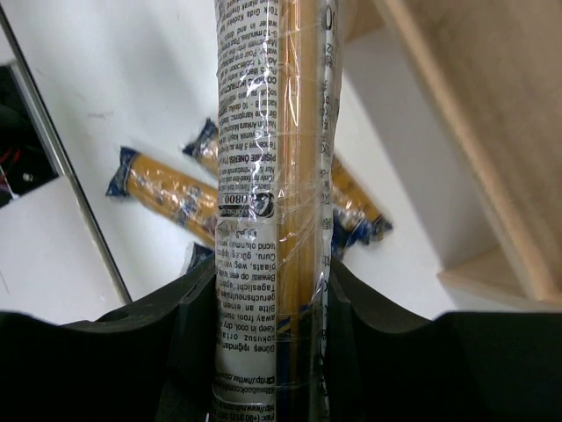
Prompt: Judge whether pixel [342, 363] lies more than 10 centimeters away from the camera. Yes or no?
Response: No.

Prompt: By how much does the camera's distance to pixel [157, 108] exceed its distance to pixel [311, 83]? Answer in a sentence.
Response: The additional distance from the camera to pixel [157, 108], beyond pixel [311, 83], is 43.0 centimeters.

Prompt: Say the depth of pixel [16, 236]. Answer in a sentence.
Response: Pixel [16, 236] appears at a camera distance of 51.1 centimeters.

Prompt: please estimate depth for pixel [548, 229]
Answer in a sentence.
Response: From where the picture was taken, pixel [548, 229] is about 28.5 centimeters away.

